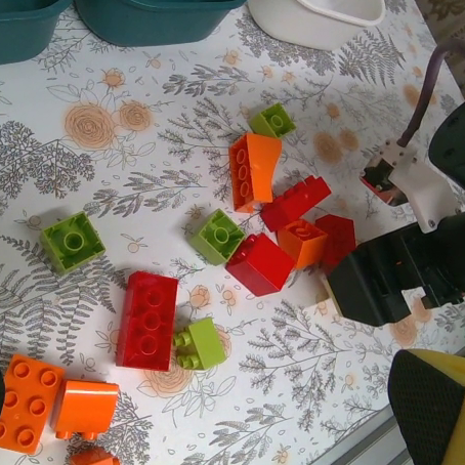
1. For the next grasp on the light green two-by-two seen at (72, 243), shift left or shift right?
left
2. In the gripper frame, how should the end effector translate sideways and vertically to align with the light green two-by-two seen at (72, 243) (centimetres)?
left 7.9 / down 5.6
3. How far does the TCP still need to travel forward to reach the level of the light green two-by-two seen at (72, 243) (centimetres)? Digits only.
16.5
